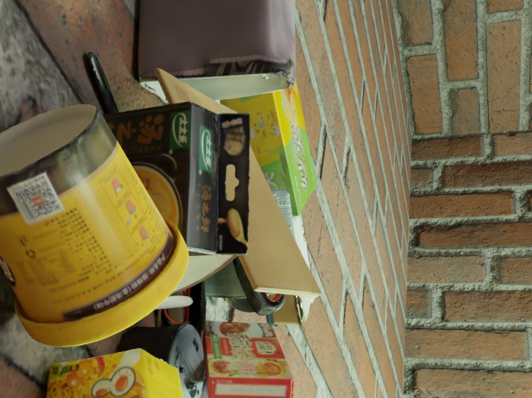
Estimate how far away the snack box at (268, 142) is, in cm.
88.9
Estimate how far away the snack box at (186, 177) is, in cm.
54.1
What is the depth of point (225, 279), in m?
0.72
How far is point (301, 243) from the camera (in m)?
0.98
